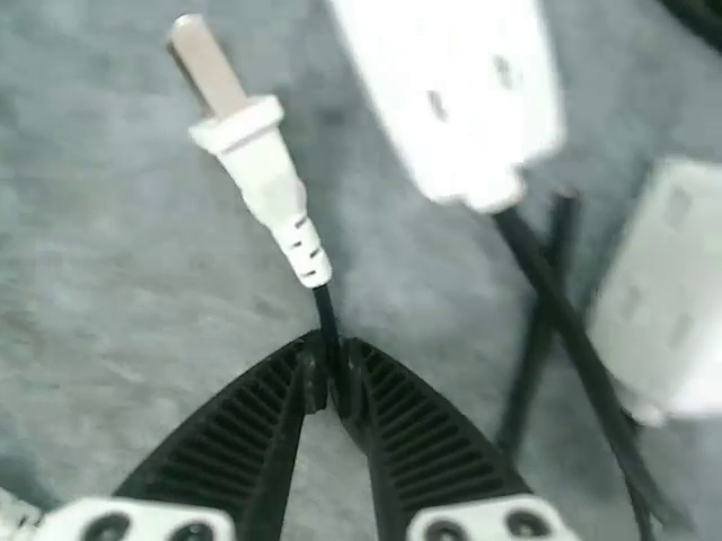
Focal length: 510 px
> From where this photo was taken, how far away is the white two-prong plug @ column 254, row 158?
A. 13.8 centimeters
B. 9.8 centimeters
B. 9.8 centimeters
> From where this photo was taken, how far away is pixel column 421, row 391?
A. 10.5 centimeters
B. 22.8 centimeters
A. 10.5 centimeters
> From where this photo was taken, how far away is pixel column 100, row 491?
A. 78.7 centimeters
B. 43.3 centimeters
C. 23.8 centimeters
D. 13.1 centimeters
D. 13.1 centimeters
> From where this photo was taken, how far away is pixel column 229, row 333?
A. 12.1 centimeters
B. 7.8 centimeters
A. 12.1 centimeters
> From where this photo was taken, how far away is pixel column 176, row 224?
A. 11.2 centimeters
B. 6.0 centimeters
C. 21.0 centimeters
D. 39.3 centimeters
A. 11.2 centimeters
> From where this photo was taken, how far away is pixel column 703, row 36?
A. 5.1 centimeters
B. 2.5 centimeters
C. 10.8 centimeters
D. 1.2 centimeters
C. 10.8 centimeters
